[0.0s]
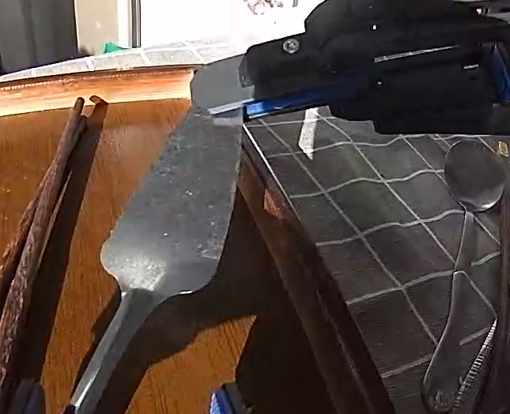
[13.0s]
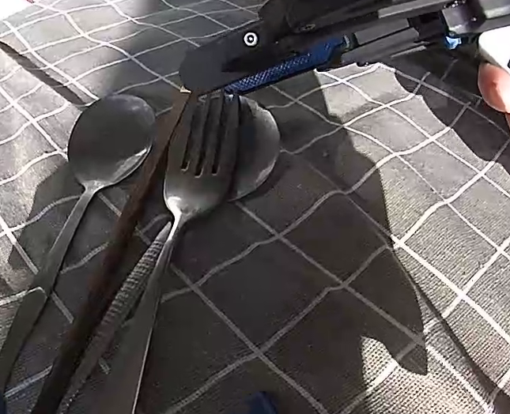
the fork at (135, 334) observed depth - 0.141m
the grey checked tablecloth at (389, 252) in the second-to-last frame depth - 0.210m
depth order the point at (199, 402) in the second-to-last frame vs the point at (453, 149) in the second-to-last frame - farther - The point at (453, 149) in the second-to-last frame
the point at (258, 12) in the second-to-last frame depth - 0.938m
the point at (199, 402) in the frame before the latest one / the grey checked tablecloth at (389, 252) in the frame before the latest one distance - 0.115m
